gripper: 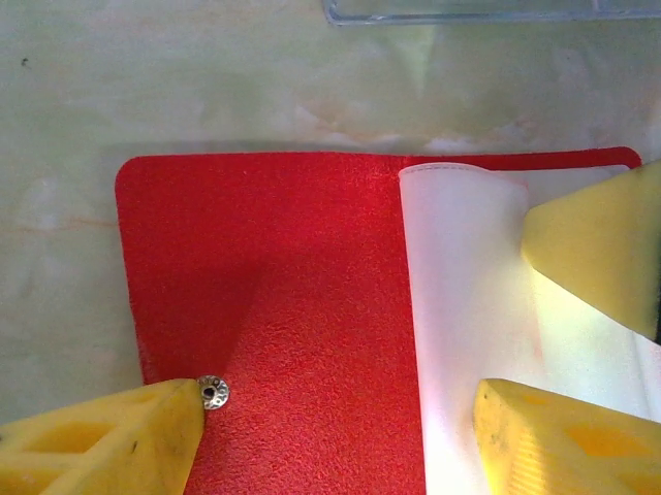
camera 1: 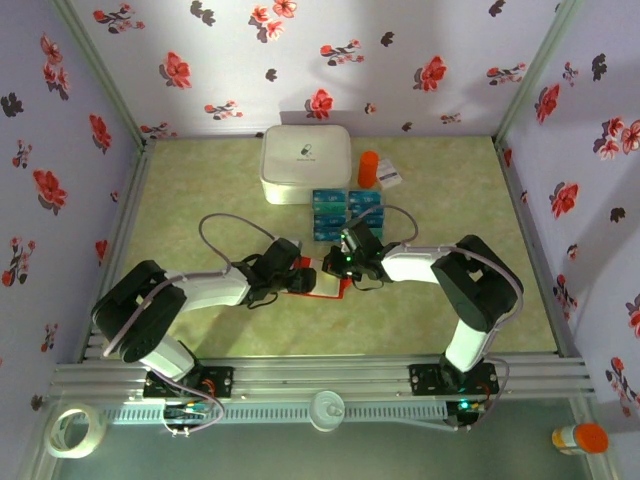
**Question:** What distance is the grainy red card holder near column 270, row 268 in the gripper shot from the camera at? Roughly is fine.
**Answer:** Approx. 10 centimetres.

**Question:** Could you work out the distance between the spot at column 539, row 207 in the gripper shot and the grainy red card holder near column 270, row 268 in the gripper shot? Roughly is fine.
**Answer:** Approx. 7 centimetres.

